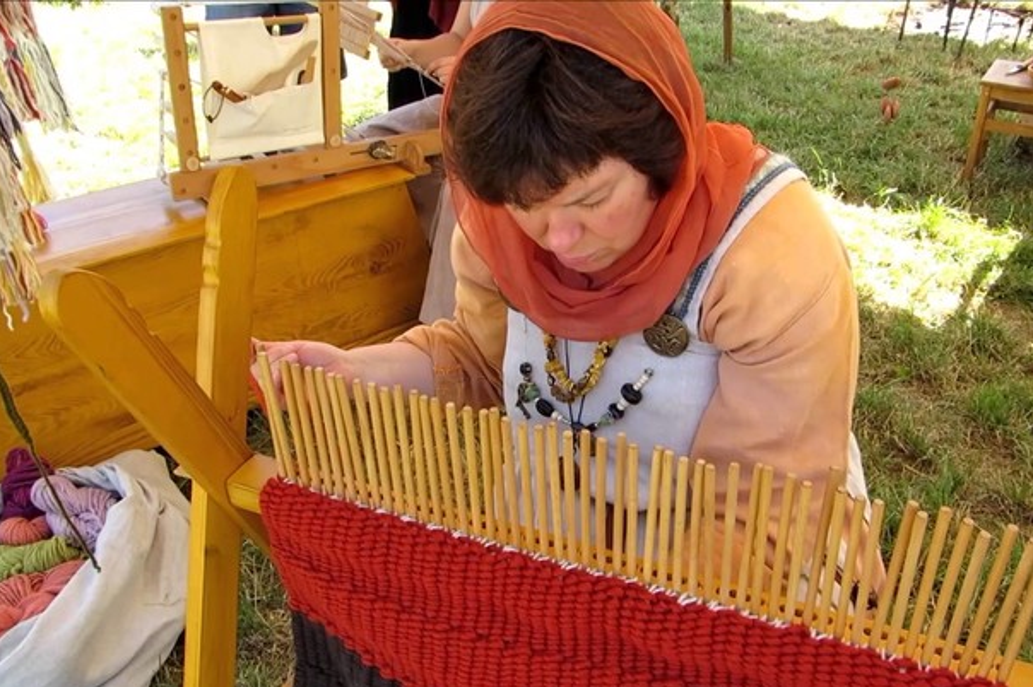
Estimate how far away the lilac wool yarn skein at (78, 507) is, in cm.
212.1
